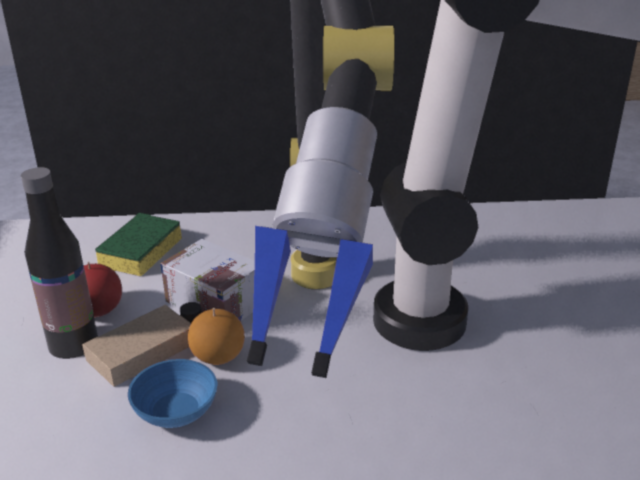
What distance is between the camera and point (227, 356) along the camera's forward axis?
87.1cm

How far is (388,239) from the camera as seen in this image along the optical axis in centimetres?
113.8

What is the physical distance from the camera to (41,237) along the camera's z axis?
831 millimetres

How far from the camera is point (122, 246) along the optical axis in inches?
42.04

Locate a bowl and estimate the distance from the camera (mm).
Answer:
[172,392], 848 mm

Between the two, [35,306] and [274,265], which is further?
[35,306]

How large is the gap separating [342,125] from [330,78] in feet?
0.205

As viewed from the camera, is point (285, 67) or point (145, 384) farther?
point (285, 67)

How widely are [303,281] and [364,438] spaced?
0.926 ft

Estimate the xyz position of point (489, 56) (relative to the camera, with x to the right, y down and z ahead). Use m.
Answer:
(0.170, -0.184, 0.760)

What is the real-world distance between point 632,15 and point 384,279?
458mm

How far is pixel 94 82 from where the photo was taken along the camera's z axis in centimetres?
138.0

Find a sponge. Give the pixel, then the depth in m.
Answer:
[139, 244], 1.072 m

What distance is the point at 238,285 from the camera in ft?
3.080

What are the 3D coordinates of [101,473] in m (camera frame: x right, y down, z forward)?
(-0.217, 0.232, 0.755)

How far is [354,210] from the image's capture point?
0.554 m

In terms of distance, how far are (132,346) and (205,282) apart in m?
0.117

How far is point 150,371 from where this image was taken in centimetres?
84.2

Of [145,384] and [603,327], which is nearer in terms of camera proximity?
[145,384]
